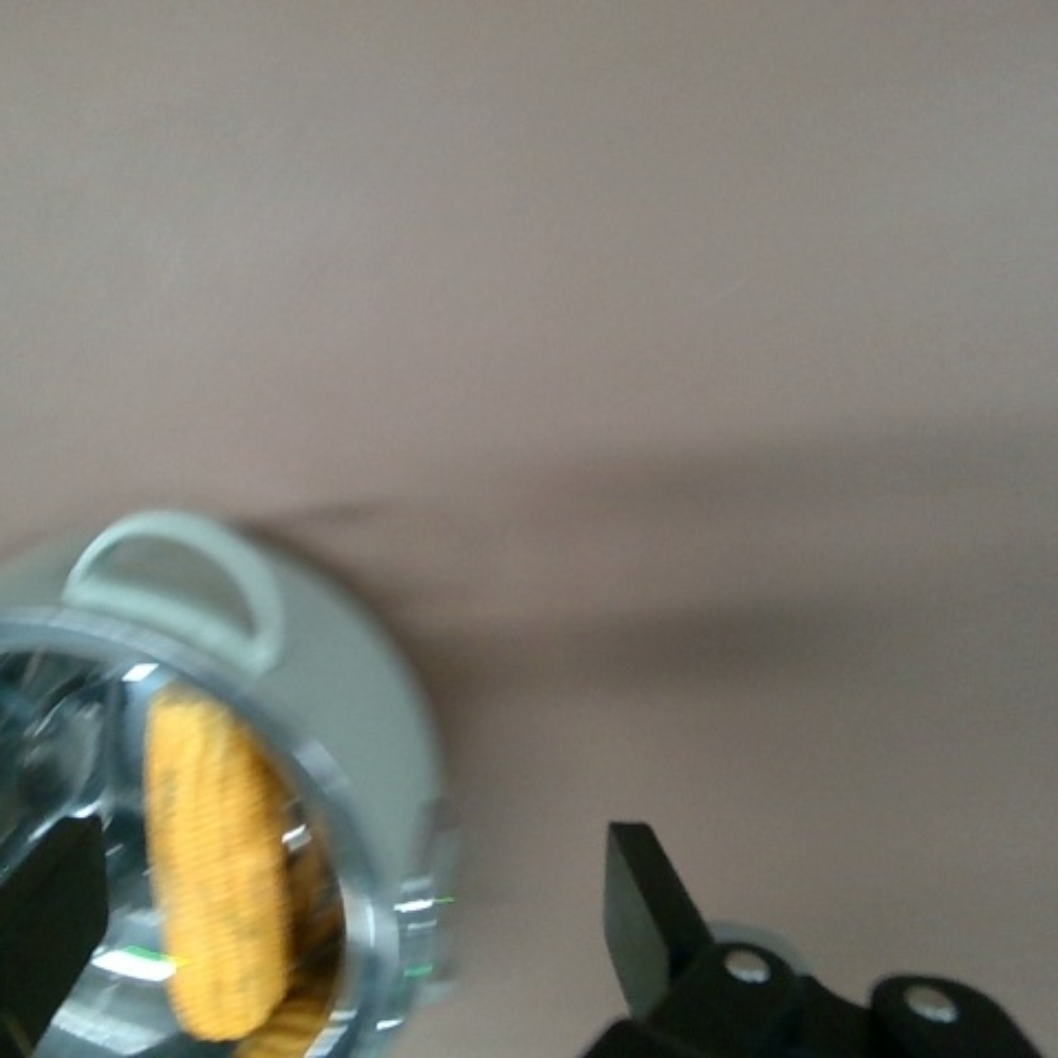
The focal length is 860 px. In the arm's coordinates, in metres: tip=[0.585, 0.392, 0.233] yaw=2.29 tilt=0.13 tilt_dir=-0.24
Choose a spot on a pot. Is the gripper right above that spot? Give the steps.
Pot: pixel (371, 673)
Going straight down, the gripper lands at: (446, 565)
Gap right in the image ≈ -0.029 m
Gap up in the image ≈ -0.037 m
Image right, in the arm's axes = (cos(yaw), sin(yaw)) = (cos(2.29), sin(2.29)) = (-0.659, 0.752)
Image up, in the arm's axes = (-sin(yaw), cos(yaw)) = (-0.752, -0.659)
Move = gap right × image right + gap up × image up = -0.029 × (-0.659, 0.752) + (-0.037) × (-0.752, -0.659) = (0.047, 0.003) m
Goal = tip + move = (0.585, 0.392) + (0.047, 0.003) = (0.632, 0.395) m
Distance to move = √(0.047² + 0.003²) = 0.047 m
Lined up (within 0.02 m)? 0.047 ≥ 0.02, so no
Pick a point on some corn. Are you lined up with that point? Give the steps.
Corn: pixel (217, 860)
Going straight down, the gripper lands at: (446, 565)
Gap right in the image ≈ -0.084 m
Gap up in the image ≈ -0.099 m
Image right, in the arm's axes = (cos(yaw), sin(yaw)) = (cos(2.29), sin(2.29)) = (-0.659, 0.752)
Image up, in the arm's axes = (-sin(yaw), cos(yaw)) = (-0.752, -0.659)
Move = gap right × image right + gap up × image up = -0.084 × (-0.659, 0.752) + (-0.099) × (-0.752, -0.659) = (0.130, 0.002) m
Goal = tip + move = (0.585, 0.392) + (0.130, 0.002) = (0.715, 0.394) m
Distance to move = √(0.130² + 0.002²) = 0.130 m
Lined up (within 0.02 m)? 0.130 ≥ 0.02, so no
